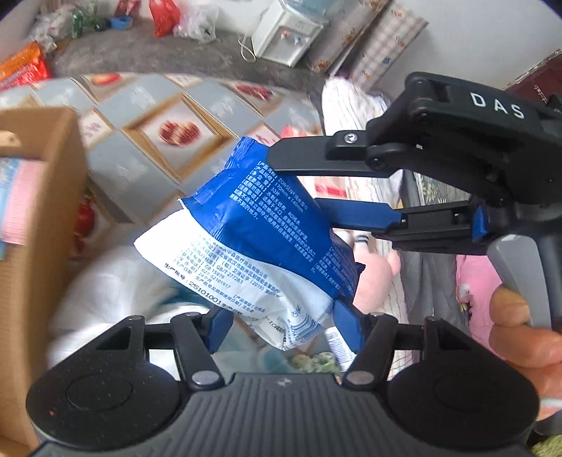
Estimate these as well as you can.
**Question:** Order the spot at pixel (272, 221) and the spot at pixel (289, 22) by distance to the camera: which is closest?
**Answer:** spot at pixel (272, 221)

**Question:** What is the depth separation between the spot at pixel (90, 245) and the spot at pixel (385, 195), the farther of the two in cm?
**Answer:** 15.9

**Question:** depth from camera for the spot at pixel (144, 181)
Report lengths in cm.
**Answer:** 30.5

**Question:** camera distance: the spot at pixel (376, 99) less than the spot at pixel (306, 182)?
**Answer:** no

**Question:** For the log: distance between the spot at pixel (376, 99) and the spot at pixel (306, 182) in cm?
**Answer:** 35.8

